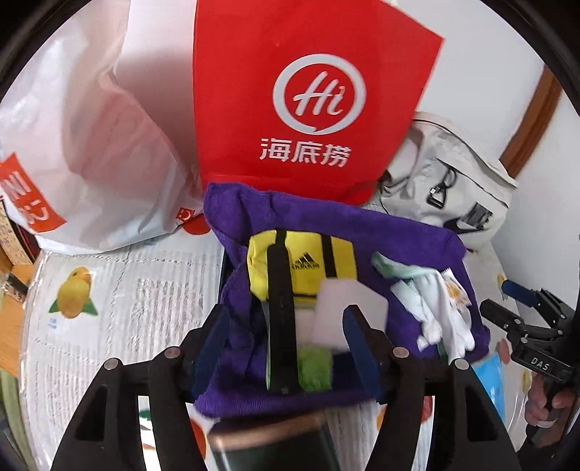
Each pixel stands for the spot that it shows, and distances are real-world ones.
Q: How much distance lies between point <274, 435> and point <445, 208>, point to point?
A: around 33.9 centimeters
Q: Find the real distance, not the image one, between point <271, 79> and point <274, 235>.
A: around 14.9 centimeters
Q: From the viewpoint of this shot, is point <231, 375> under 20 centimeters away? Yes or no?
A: yes
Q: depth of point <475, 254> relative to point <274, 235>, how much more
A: around 12.1 centimeters
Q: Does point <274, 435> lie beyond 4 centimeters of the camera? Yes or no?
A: yes
